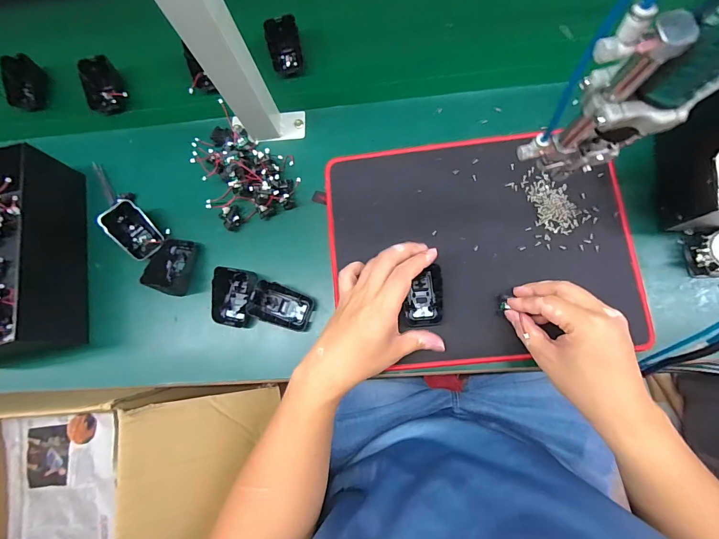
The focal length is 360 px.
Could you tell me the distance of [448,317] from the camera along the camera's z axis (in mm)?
422

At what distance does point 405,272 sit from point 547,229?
18.9cm

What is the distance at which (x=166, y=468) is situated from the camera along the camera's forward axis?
0.384 metres

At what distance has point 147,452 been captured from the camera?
0.374 m

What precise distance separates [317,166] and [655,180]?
1.329 ft

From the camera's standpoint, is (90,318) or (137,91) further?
(137,91)

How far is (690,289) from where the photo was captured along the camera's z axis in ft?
1.325

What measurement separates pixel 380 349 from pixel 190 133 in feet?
1.276

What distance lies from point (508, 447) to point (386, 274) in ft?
0.777

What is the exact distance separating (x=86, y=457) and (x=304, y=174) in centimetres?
57.1

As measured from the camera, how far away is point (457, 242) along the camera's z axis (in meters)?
0.435

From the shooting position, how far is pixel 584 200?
0.427m

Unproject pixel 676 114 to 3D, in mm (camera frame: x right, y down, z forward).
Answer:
(167, -82, 191)

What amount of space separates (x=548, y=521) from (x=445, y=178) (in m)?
0.353

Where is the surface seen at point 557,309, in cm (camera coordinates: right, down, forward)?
(18.7, 3.8, 34.3)

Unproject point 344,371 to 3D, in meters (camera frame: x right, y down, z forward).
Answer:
(-0.015, 0.104, 0.368)

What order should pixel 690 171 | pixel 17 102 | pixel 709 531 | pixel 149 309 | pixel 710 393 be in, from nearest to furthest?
pixel 709 531 → pixel 690 171 → pixel 149 309 → pixel 17 102 → pixel 710 393

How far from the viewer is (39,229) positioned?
416 millimetres

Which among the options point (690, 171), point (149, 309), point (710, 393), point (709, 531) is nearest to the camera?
point (709, 531)

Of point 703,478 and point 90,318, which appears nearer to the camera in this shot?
point 703,478

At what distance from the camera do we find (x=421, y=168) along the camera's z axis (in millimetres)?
453

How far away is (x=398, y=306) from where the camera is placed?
36.5cm
